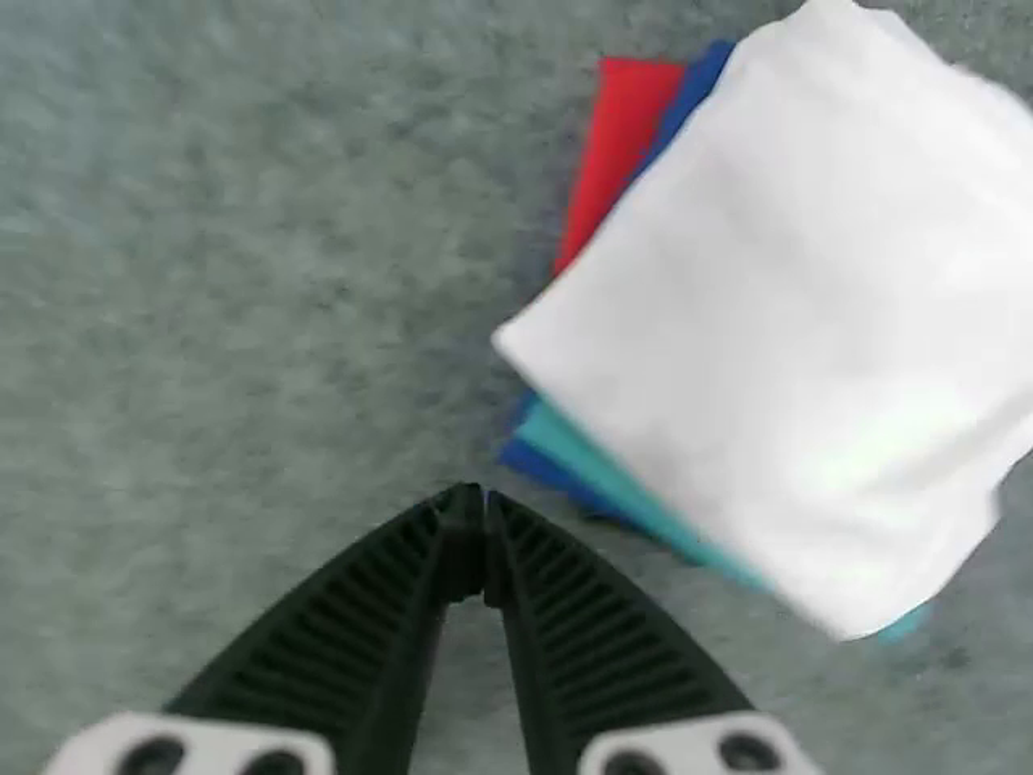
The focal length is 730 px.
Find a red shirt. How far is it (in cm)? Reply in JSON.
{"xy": [623, 129], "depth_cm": 27.1}
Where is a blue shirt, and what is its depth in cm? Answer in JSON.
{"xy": [699, 81], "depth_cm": 25.5}
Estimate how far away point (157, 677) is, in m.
0.273
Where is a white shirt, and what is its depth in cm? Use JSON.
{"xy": [757, 275], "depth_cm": 23.7}
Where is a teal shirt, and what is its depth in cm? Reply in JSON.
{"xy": [596, 465], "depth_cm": 23.4}
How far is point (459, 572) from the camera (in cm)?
12.0
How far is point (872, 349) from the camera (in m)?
0.229
